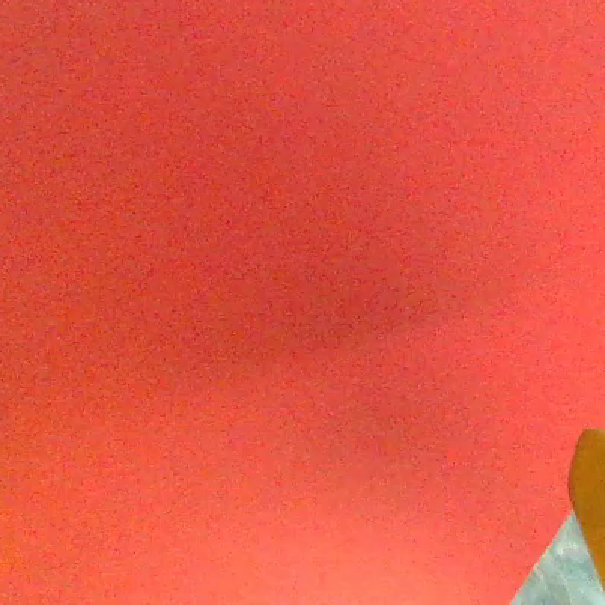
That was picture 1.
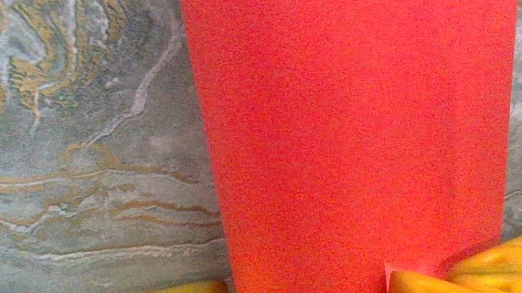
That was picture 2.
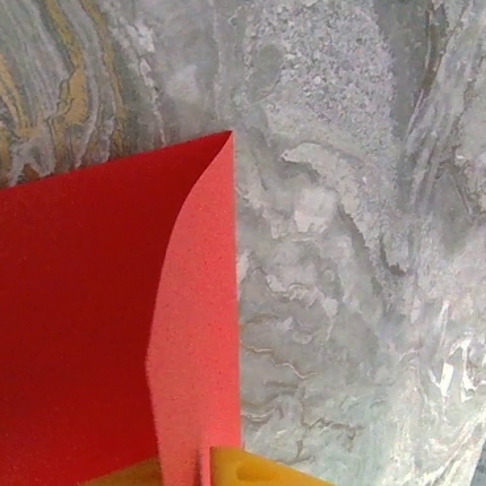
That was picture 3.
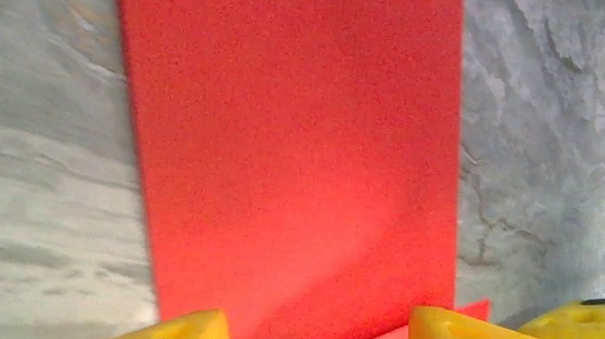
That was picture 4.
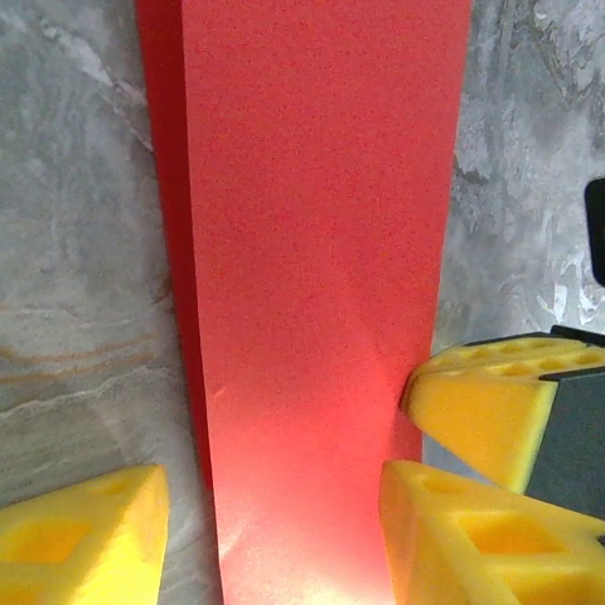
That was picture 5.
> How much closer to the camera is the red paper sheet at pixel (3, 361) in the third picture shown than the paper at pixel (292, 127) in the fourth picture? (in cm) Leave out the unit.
2.7
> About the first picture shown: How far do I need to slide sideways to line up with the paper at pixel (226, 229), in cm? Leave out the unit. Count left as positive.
0.8
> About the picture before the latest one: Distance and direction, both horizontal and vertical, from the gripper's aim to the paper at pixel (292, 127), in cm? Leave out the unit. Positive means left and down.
[0.6, -2.6]
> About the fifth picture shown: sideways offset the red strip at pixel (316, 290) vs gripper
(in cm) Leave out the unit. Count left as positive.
-1.0
